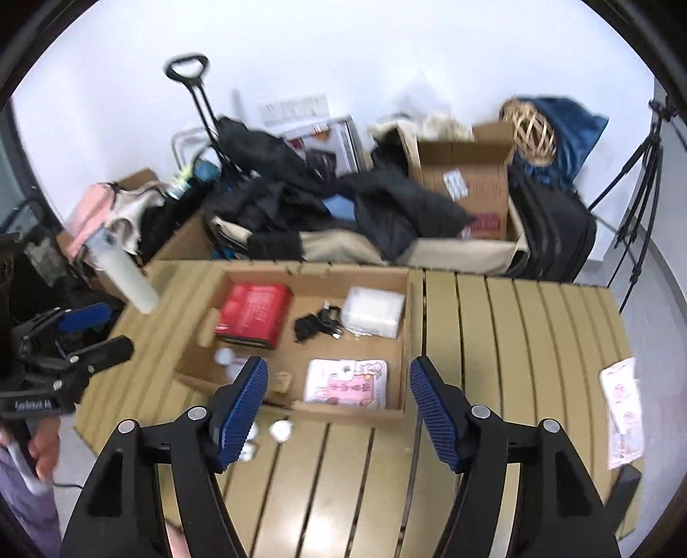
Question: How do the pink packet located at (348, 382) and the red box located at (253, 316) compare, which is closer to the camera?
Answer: the pink packet

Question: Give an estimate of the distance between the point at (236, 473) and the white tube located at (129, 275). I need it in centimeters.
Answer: 43.7 cm

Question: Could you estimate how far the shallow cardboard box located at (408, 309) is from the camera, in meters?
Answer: 0.343 m

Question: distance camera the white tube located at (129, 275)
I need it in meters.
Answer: 0.425 m

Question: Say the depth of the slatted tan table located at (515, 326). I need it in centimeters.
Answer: 36.0 cm

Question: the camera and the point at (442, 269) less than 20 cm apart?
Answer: no

